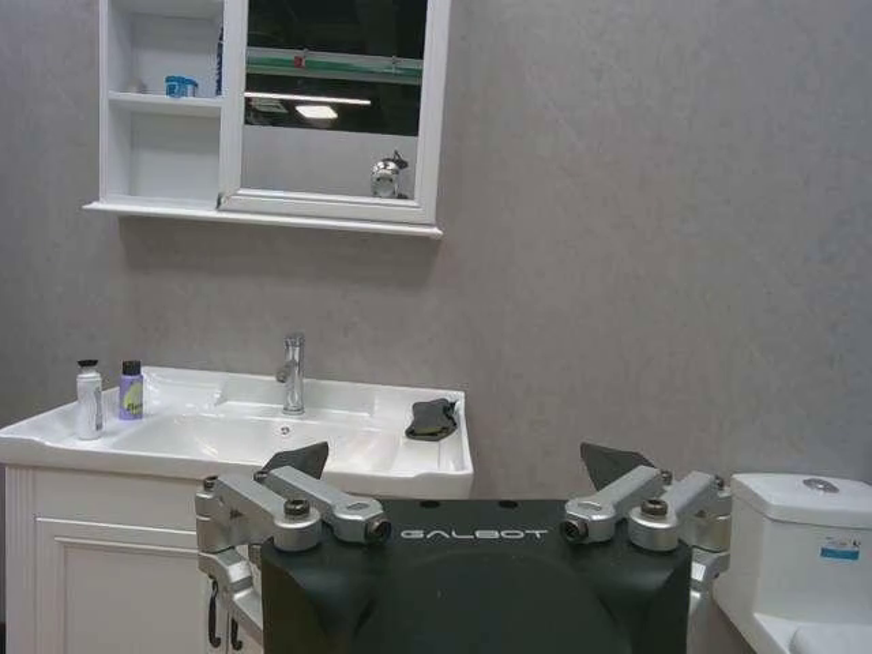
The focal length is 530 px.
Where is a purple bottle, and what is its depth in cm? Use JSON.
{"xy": [131, 368], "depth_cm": 110.0}
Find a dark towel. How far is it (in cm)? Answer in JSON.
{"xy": [433, 423], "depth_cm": 113.9}
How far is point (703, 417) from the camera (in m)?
1.270
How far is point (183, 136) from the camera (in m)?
1.247
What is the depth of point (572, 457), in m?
1.310
